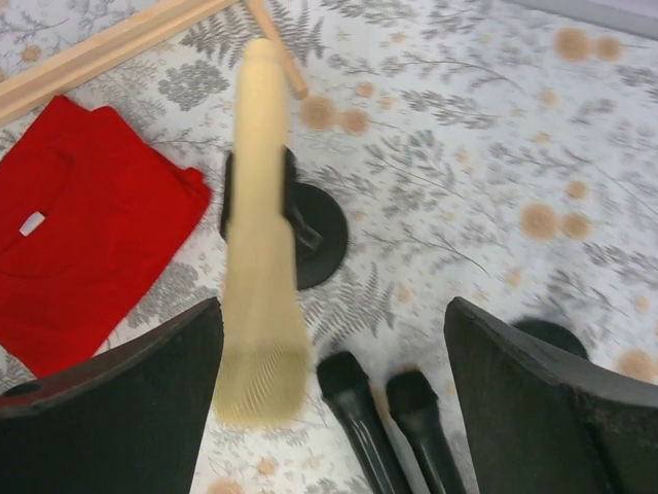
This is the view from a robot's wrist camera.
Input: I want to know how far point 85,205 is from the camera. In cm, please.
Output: The camera is 44.5 centimeters from point 85,205.
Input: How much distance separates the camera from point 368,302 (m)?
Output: Roughly 0.461 meters.
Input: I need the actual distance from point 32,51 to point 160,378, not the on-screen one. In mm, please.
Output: Somewhere around 541 millimeters.
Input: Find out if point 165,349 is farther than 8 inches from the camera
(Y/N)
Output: N.
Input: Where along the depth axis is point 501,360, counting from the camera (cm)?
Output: It's about 9.7 centimeters away.
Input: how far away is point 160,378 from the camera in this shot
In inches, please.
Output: Approximately 3.9 inches.
